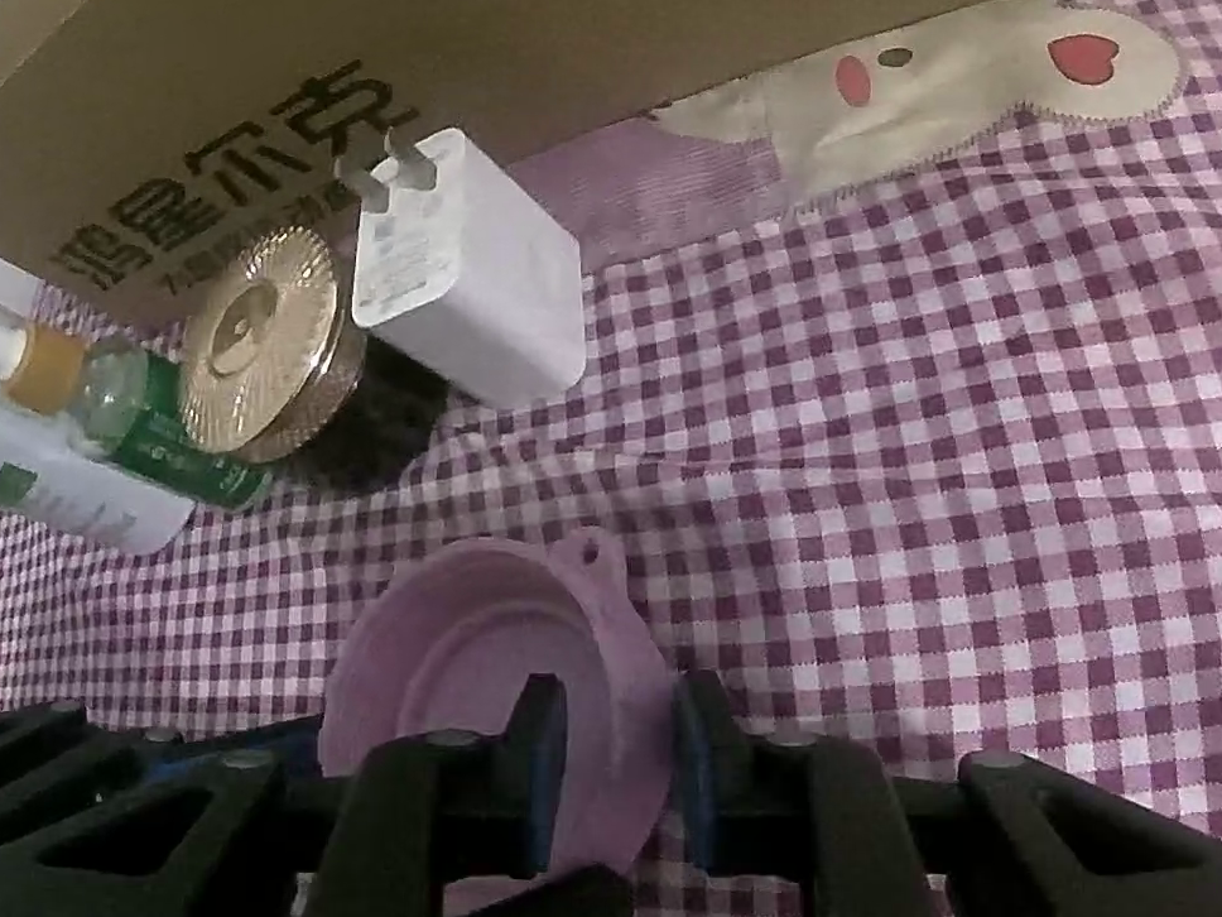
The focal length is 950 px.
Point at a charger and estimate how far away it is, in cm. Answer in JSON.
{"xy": [465, 279], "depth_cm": 17.1}
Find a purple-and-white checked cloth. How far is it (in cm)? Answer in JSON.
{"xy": [1201, 456], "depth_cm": 13.6}
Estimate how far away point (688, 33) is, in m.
0.197
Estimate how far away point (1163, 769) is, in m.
0.124
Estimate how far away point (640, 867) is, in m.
0.159
